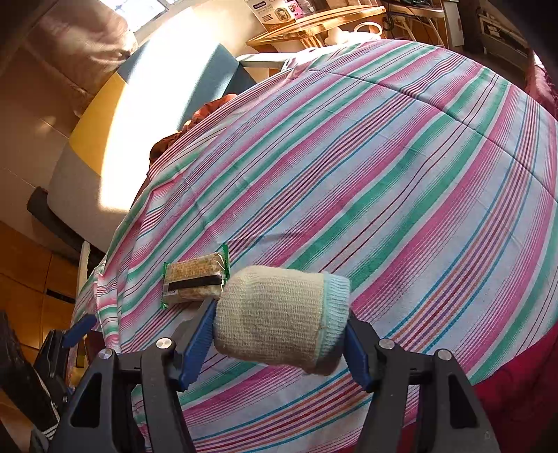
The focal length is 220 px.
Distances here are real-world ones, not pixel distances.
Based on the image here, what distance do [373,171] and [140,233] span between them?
1.222 feet

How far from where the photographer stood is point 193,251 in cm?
26.8

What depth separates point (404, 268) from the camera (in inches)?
5.49

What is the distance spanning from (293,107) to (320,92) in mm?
54

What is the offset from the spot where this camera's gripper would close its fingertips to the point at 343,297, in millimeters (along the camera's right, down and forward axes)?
(32, -10, -31)

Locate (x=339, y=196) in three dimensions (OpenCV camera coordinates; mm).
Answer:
(62, -46, 196)

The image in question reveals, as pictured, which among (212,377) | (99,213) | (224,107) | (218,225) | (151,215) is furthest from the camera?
(99,213)

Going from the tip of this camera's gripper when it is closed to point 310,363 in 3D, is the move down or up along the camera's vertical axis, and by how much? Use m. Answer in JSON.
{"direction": "down", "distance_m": 0.021}

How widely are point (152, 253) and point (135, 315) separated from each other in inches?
4.30

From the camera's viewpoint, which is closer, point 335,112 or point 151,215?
point 335,112

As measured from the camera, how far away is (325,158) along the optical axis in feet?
0.722

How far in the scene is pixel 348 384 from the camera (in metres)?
0.127

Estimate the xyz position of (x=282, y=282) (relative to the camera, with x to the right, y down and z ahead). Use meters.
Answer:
(0.004, 0.019, 0.104)

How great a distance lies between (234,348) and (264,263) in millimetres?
117

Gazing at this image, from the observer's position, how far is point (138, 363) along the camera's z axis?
6.2 cm

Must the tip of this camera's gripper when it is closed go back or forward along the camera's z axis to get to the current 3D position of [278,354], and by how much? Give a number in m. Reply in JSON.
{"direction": "back", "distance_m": 0.036}

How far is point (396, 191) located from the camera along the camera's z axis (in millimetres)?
168

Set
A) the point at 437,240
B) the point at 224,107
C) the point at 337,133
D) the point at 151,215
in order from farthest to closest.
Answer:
the point at 224,107
the point at 151,215
the point at 337,133
the point at 437,240

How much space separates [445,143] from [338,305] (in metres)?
0.211

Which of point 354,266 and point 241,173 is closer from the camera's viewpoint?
point 354,266

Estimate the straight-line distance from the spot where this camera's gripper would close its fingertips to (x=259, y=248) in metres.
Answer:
0.096

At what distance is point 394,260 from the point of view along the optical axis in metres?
0.147

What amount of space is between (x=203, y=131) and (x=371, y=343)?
449 millimetres

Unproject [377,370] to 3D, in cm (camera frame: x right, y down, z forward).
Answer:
(3.7, 4.6, 6.1)

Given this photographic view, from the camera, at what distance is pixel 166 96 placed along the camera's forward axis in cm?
61.4

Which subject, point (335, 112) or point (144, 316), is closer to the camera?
point (335, 112)

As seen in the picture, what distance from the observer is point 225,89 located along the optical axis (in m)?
0.680
